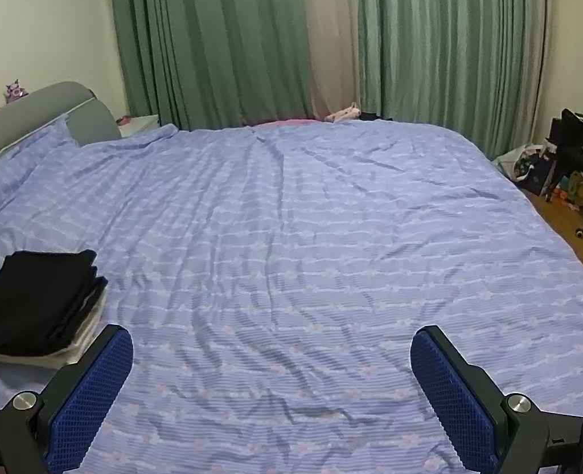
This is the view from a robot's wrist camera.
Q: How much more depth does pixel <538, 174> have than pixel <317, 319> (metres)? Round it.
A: about 1.4 meters
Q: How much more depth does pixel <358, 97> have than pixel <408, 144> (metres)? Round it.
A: about 0.9 meters
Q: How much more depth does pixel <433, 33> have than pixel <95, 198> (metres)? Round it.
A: about 1.0 meters
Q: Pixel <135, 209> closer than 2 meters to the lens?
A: yes
